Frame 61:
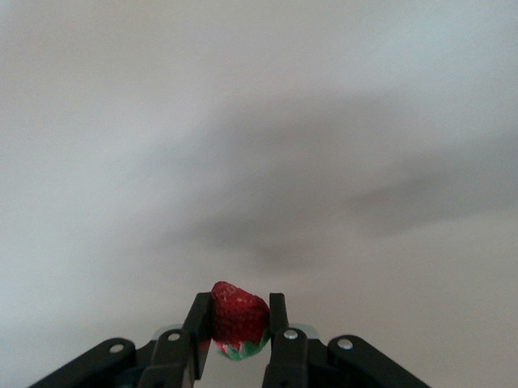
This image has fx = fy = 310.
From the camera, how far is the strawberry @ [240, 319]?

Around 5.7 inches

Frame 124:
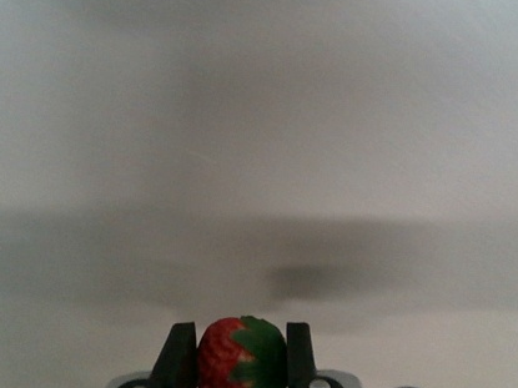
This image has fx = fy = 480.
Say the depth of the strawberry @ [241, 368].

Around 5.6 inches

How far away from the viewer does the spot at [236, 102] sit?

Around 6.3 inches

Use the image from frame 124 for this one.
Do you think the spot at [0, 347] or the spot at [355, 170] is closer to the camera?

The spot at [355, 170]

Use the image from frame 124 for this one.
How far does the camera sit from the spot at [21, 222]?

Around 7.6 inches

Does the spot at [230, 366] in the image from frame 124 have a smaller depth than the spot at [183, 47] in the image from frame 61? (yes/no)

Yes

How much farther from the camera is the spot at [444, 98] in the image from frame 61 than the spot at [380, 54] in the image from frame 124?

2.2 inches

